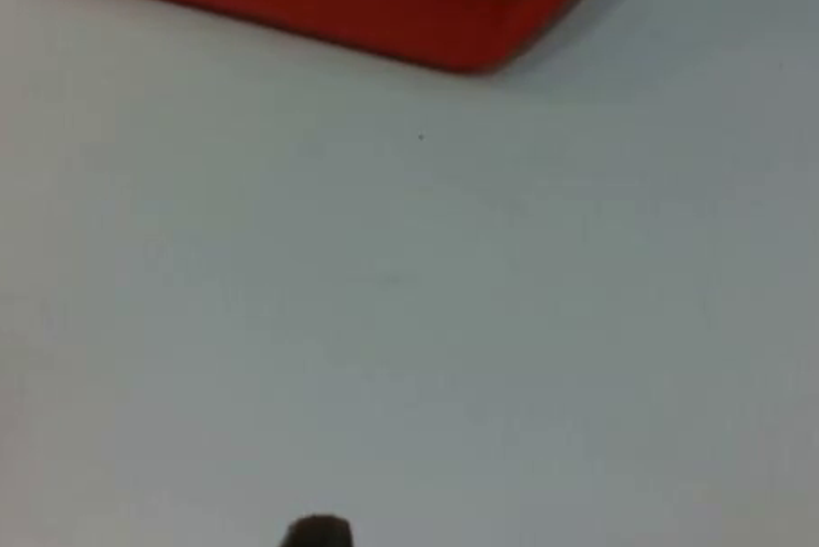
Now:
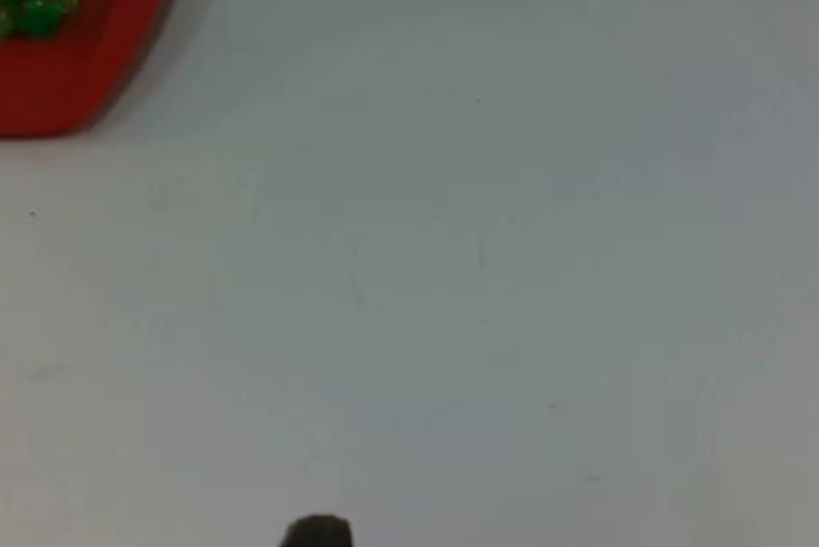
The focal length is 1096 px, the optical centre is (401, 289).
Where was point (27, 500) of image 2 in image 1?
[353, 384]
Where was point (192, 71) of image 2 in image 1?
[600, 43]
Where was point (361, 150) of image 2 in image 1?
[747, 159]
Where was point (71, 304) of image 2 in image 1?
[433, 225]
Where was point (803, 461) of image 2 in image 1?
out of view
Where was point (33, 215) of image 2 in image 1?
[421, 138]
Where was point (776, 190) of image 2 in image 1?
out of view
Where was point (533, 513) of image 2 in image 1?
out of view
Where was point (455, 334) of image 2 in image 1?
[794, 365]
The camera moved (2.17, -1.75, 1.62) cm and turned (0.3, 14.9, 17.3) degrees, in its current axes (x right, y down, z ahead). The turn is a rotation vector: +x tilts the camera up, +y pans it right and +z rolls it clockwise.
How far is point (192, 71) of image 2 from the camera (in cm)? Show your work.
Same point in image 1: (600, 43)
Lens distortion: small
Without the rotation = (600, 43) rotated by (-0.3, -14.9, -17.3) degrees = (236, 45)
Shift in x = 236 − 192 = 44 px
Pixels from centre = 236 − 401 = -165 px
Depth = (focal length × move right − pixels from centre × move ahead) / shift = (1096 × 2.17 − (-165) × 1.62) / 44 = (2378.32 − (-267.3)) / 44 = 2645.62 / 44 = 60.1 cm
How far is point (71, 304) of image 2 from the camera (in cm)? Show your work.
Same point in image 1: (433, 225)
Lens distortion: small
Without the rotation = (433, 225) rotated by (-0.3, -14.9, -17.3) degrees = (127, 266)
Shift in x = 127 − 71 = 56 px
Pixels from centre = 127 − 401 = -274 px
Depth = (focal length × move right − pixels from centre × move ahead) / shift = (1096 × 2.17 − (-274) × 1.62) / 56 = (2378.32 − (-443.88)) / 56 = 2822.2 / 56 = 50.4 cm
